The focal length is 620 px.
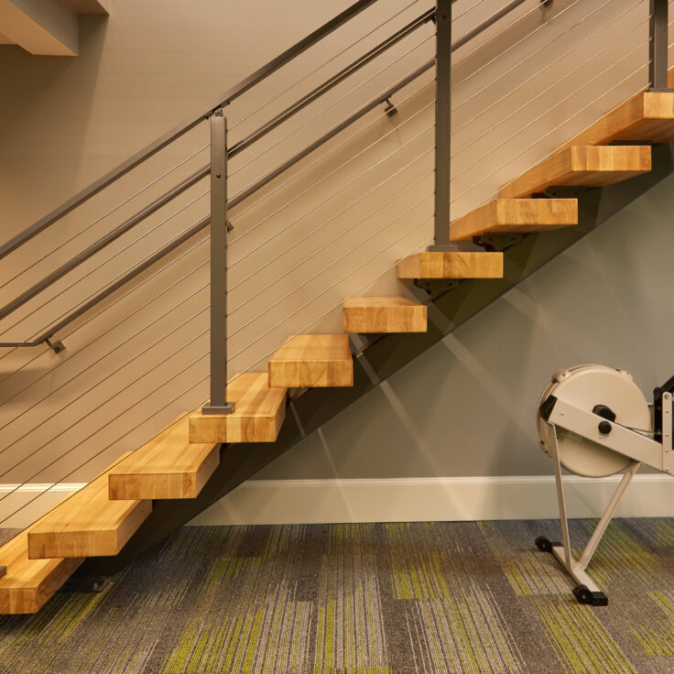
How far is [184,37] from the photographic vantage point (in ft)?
9.35

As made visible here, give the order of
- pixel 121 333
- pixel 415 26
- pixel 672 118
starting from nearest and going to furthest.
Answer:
1. pixel 672 118
2. pixel 415 26
3. pixel 121 333

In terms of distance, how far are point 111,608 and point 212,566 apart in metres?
0.43

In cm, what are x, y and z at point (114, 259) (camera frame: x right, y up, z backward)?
(-103, 36, -288)

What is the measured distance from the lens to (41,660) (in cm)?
188

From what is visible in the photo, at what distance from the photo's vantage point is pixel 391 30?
2857 millimetres

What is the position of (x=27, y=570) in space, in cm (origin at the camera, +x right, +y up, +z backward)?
(-104, -78, -209)

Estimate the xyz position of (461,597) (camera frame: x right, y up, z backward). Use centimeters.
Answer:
(44, -93, -223)

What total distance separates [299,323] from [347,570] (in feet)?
3.64

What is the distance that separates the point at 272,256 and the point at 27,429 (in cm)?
141

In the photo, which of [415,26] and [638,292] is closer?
[415,26]

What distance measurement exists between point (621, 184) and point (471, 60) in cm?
98

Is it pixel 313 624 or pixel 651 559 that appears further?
pixel 651 559

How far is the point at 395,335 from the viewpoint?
2.39 m

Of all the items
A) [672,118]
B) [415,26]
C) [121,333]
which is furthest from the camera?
[121,333]

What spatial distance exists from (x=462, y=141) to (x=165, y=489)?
81.6 inches

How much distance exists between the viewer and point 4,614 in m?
2.01

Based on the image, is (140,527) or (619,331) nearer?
(140,527)

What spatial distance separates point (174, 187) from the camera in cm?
284

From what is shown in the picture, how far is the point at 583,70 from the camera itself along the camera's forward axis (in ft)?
9.59

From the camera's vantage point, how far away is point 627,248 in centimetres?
298

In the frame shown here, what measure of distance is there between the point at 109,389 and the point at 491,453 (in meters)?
1.84

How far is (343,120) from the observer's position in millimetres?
2887
